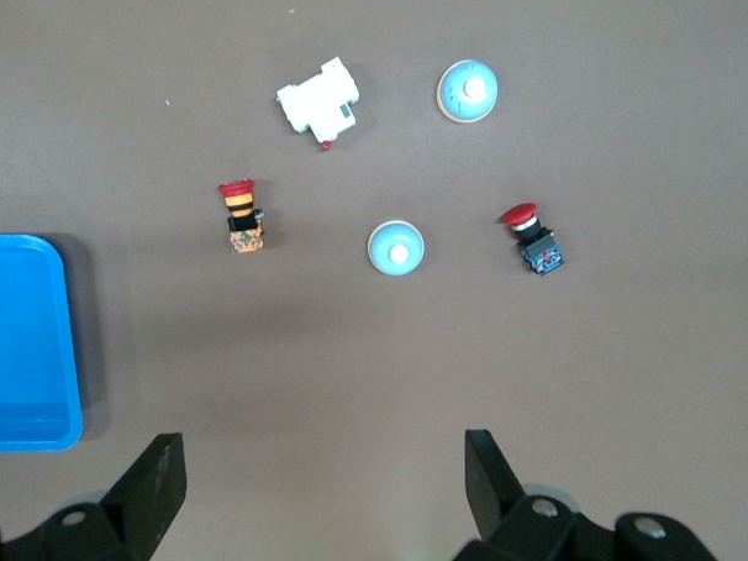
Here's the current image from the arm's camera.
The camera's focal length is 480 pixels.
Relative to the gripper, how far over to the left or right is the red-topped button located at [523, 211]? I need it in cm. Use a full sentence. The left/right displacement of the red-topped button located at [523, 211] relative to the tool tip is 19.9 centimeters right.
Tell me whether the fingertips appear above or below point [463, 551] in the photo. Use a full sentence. In the photo, the fingertips are above point [463, 551].
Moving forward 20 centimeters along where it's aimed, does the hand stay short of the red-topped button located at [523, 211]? Yep
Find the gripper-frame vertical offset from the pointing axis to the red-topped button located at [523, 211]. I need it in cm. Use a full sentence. Viewed through the wrist-mounted camera, the red-topped button located at [523, 211] is displaced vertically from the gripper's boresight by 7.7 centimeters up.
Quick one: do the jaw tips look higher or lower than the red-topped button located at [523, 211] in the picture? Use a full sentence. In the picture, the jaw tips appear lower than the red-topped button located at [523, 211].
